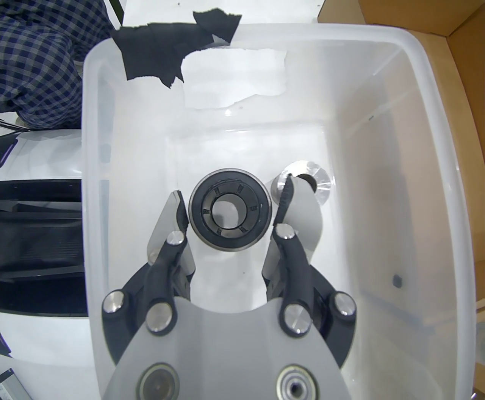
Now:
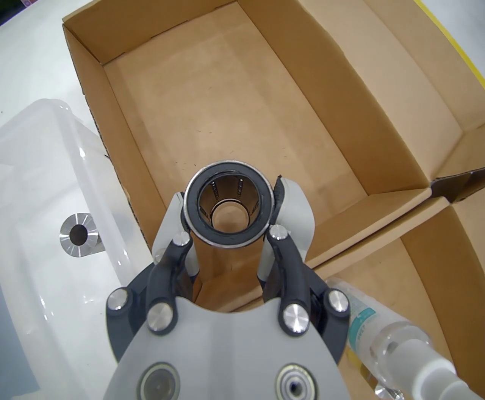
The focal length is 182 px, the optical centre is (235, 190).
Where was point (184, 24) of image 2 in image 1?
[402, 29]
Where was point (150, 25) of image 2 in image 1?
[384, 13]
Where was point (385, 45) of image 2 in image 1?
out of view
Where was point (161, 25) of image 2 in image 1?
[390, 19]
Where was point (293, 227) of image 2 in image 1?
moved
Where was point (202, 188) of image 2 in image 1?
moved
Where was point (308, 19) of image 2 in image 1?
out of view
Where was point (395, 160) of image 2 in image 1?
out of view
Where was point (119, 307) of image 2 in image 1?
on the gripper
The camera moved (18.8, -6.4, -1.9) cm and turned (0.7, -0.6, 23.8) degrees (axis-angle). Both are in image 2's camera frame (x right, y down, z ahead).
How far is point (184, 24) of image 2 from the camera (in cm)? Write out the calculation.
In image 1: (402, 29)
Lens distortion: too large to triangulate
Depth ≈ 23.0 cm
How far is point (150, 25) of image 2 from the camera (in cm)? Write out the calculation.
In image 1: (384, 13)
Lens distortion: too large to triangulate
Depth ≈ 21.3 cm
